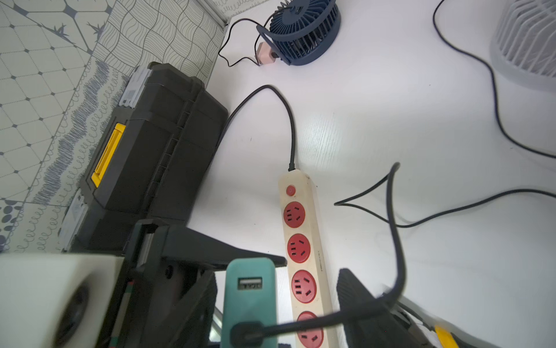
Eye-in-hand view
* **L/R offset to the power strip seen at (311, 302):** right 0.046 m
